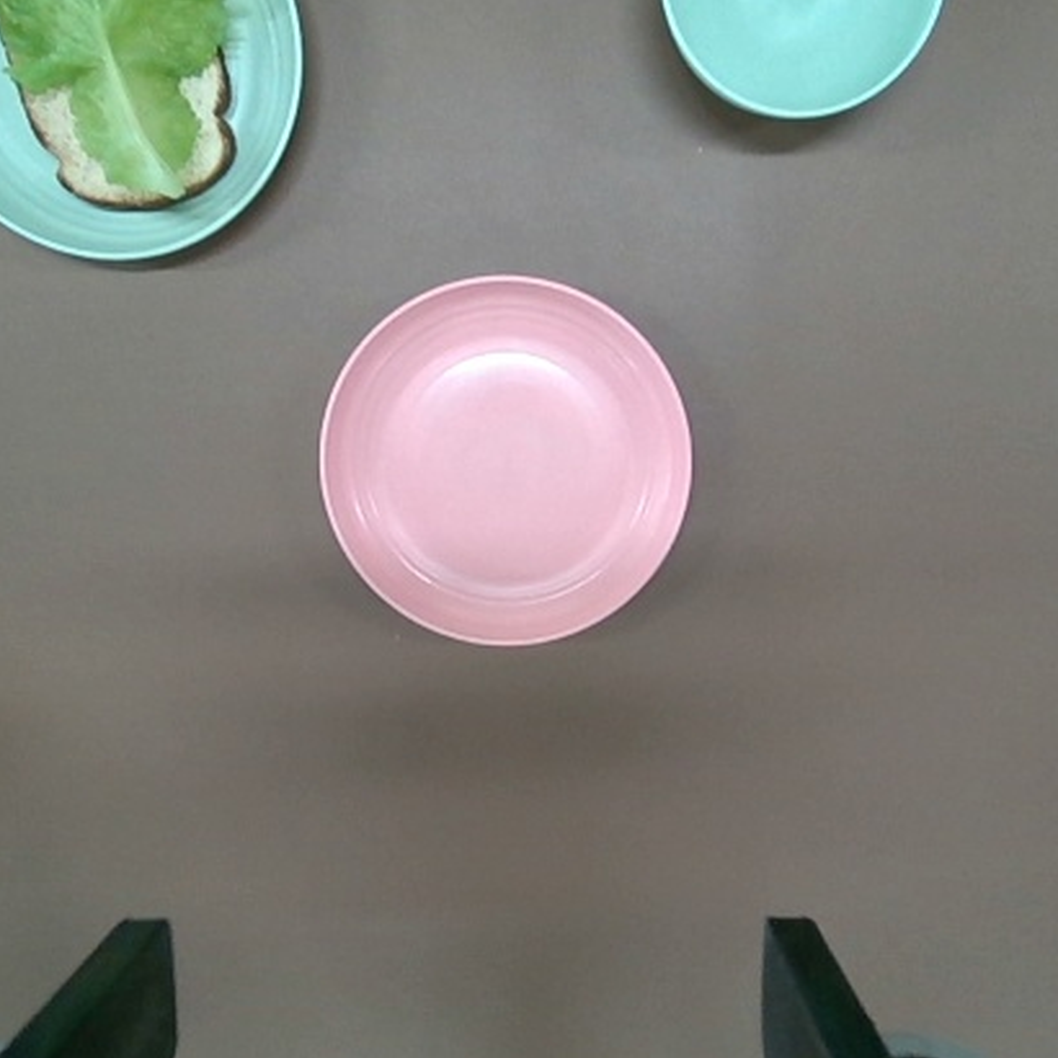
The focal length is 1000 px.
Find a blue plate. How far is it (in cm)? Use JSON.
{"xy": [798, 24], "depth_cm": 50.1}
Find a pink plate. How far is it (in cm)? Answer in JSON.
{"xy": [507, 447], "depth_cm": 55.4}
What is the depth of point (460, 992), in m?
0.62
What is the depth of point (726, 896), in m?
0.61
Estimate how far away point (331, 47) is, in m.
0.52
